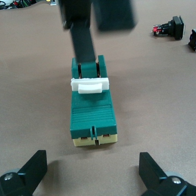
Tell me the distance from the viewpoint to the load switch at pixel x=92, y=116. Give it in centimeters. The depth is 15.3 cm.
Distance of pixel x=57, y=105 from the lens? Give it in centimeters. Around 21.0 cm.
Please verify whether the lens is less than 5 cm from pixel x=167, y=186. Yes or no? no
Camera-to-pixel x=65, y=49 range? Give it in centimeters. Maybe 33.1 cm.
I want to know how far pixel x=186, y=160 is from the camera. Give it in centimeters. 14.2 cm.
